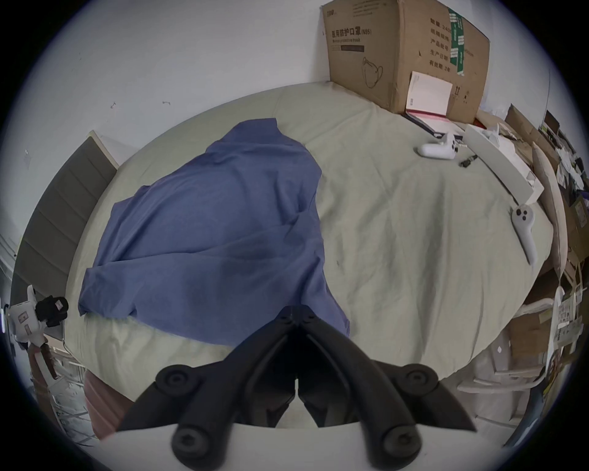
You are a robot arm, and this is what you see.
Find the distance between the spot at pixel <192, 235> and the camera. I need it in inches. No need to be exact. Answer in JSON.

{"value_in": 9}

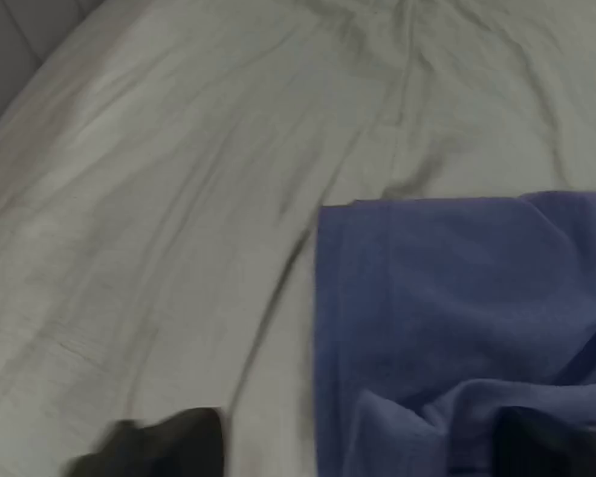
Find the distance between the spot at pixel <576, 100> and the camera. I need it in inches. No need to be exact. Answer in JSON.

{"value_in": 8}

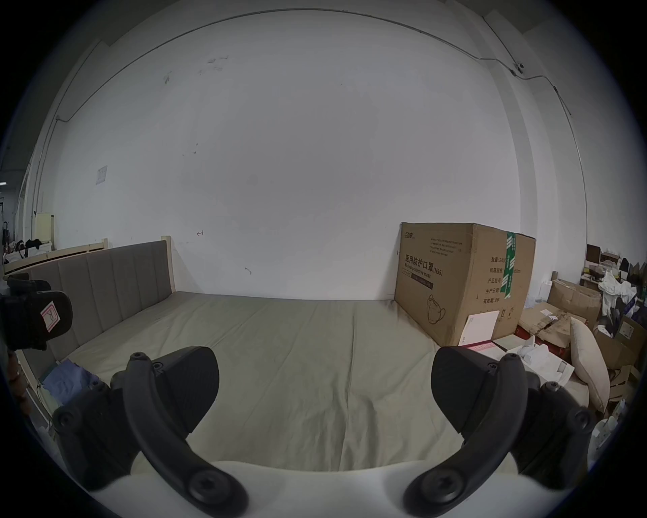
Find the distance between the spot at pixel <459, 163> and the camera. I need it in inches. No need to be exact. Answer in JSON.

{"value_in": 40}

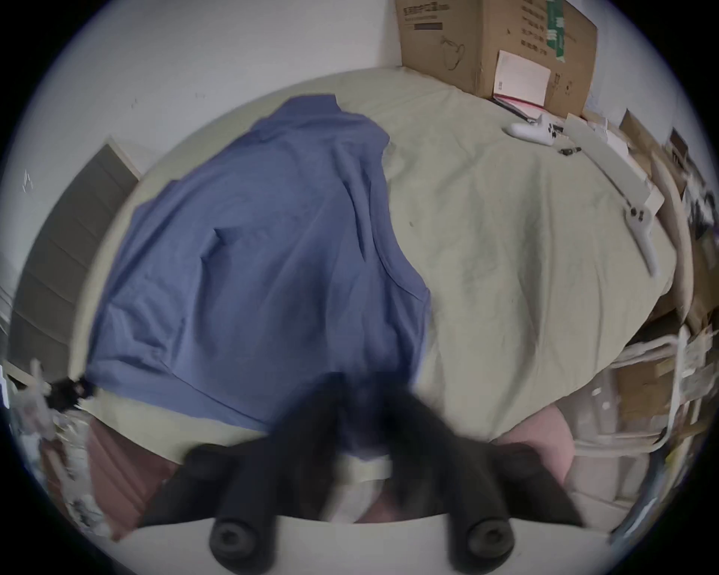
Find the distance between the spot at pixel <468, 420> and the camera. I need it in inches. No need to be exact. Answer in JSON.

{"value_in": 4}

